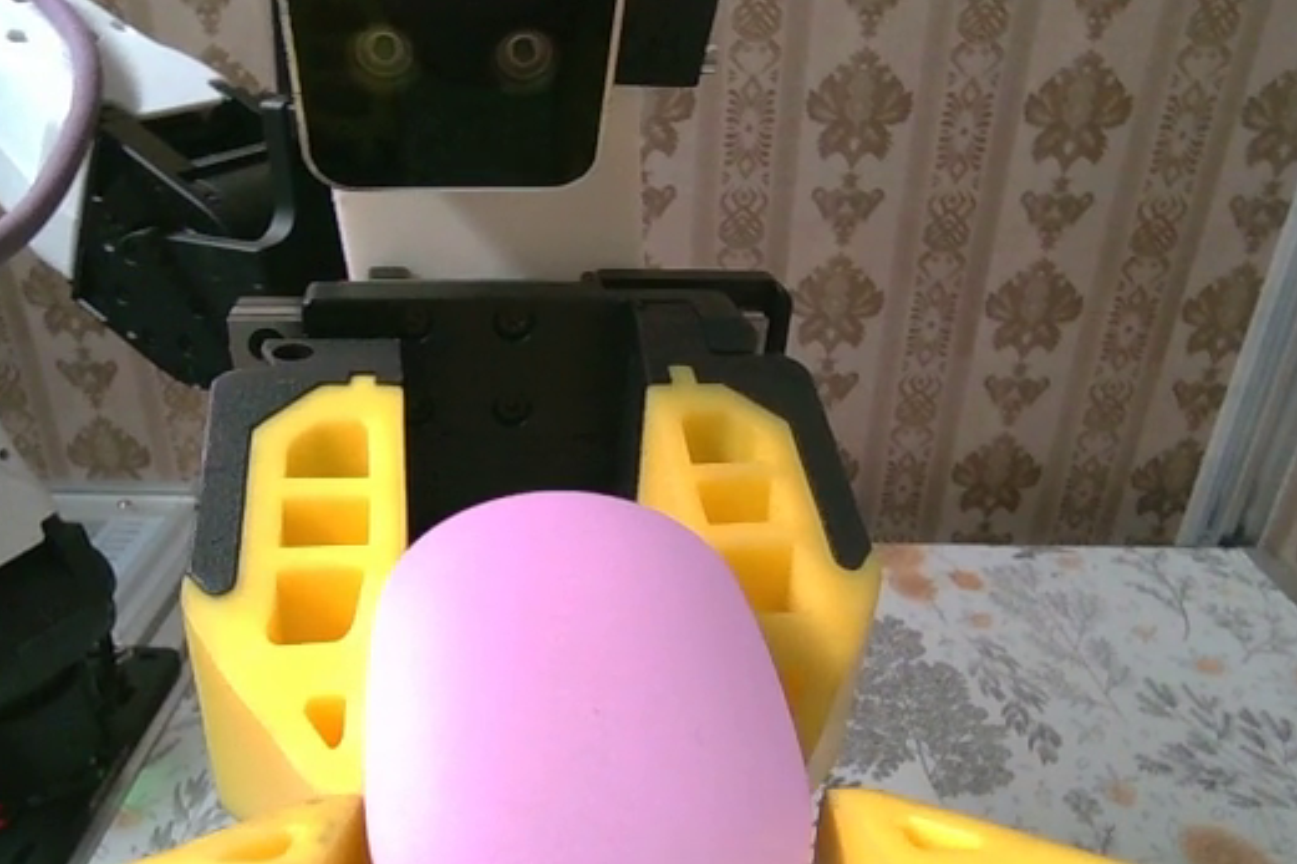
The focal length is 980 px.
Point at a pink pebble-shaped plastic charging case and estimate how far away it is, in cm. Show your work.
Location: (588, 800)
Endpoints: (367, 780), (805, 780)
Span in the image = 805 - 367 = 438 px
Real span ≈ 3.8 cm
Distance = focal length · real span / span in the image = 980 · 3.8 / 438 = 8.5 cm
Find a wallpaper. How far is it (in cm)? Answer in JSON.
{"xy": [1009, 108], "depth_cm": 63.3}
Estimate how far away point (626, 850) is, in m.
0.079
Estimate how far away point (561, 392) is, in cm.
16.4
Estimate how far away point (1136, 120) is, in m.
0.633
